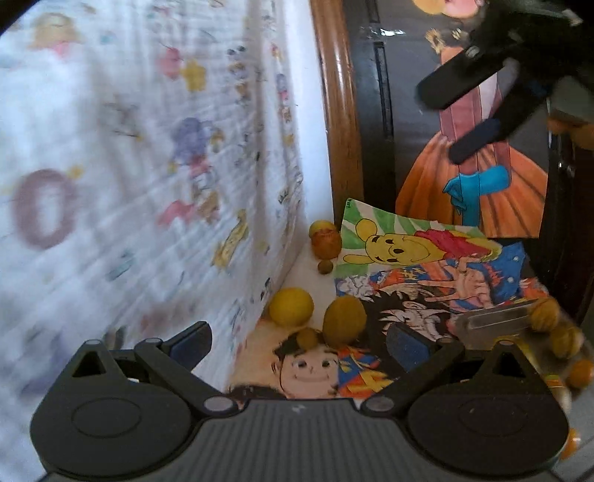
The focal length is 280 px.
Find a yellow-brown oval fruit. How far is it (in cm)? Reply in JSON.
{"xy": [344, 321], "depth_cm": 32.3}
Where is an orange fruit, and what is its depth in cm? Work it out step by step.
Location: (326, 243)
Opposite edges: (311, 244), (341, 244)
Size in the image = 341 - 311 = 30 px
Real size ≈ 6.2 cm
Depth = focal length * real size / size in the image = 280 * 6.2 / 30 = 57.9 cm
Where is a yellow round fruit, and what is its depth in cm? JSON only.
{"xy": [291, 306], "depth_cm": 36.3}
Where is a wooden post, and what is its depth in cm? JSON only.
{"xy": [340, 111], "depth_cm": 54.8}
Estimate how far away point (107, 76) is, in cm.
9.6
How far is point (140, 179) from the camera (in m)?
0.14
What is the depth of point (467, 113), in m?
0.65
